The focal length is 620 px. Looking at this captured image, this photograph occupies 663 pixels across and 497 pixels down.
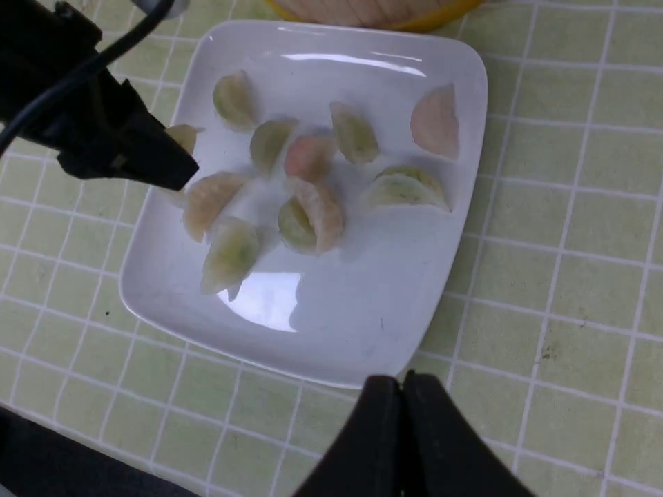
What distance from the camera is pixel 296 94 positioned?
455 millimetres

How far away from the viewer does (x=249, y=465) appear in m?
0.414

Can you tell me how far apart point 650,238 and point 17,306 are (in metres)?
0.472

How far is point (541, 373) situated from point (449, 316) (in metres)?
0.064

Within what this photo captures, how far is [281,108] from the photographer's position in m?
0.457

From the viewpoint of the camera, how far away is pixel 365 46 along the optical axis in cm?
42.9

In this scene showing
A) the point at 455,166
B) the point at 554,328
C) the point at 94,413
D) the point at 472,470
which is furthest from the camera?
the point at 94,413

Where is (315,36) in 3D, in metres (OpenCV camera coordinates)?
(-0.011, -0.148, 0.445)

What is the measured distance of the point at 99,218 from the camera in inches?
20.22

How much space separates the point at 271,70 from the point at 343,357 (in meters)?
0.217

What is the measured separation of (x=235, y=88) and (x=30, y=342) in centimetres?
25.7

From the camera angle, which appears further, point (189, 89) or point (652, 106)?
point (189, 89)

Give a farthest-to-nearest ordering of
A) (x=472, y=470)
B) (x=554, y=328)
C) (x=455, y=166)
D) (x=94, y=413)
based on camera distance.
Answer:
(x=94, y=413) → (x=455, y=166) → (x=554, y=328) → (x=472, y=470)

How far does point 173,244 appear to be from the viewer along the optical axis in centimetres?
46.6

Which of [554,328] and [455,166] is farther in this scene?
[455,166]

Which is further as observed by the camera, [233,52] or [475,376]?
[233,52]

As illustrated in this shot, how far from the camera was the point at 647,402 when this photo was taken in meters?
0.325

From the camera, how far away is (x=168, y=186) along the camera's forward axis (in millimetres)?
384

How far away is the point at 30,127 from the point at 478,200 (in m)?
0.248

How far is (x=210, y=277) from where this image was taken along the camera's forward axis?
439 millimetres

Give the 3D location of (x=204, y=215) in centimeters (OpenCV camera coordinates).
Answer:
(-8.9, -2.3, 45.1)

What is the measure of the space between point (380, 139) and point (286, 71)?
3.76 inches

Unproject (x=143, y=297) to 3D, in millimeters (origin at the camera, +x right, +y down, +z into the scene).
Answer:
(-132, 35, 456)
